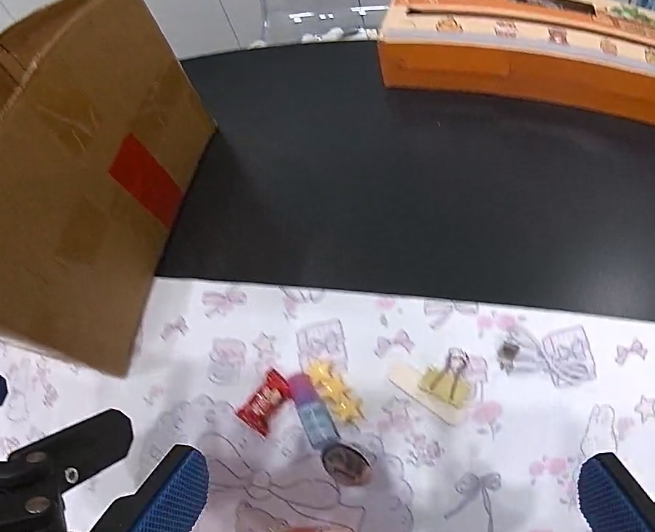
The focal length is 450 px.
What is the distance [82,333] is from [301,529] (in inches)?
9.02

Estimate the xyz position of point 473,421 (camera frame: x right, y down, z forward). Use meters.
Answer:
(0.102, 0.109, 0.289)

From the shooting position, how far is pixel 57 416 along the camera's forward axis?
0.378 m

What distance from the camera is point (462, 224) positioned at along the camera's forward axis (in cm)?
36.0

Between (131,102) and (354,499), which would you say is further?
(131,102)

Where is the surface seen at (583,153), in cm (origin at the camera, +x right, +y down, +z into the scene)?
(23.7, -11.5, 36.6)

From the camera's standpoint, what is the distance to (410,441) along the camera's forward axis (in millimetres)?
295

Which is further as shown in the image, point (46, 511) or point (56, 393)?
point (56, 393)

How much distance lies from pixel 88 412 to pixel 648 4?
86.4 cm

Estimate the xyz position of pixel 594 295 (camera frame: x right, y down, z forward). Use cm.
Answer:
(20.8, 1.9, 30.6)

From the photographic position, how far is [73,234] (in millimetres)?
306

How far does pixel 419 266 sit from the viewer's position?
35.2cm

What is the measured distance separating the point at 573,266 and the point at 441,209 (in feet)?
0.396

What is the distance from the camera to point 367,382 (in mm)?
321

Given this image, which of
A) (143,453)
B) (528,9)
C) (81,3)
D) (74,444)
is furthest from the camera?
(528,9)

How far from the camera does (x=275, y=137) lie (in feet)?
1.493

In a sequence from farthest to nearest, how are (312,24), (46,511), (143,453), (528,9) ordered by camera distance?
(312,24) → (528,9) → (143,453) → (46,511)

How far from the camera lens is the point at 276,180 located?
0.427 meters

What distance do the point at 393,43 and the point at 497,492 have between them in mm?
403

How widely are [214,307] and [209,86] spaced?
0.310 m

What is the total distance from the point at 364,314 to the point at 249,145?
0.758 ft

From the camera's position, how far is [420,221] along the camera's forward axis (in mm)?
371

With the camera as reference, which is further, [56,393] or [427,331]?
[56,393]
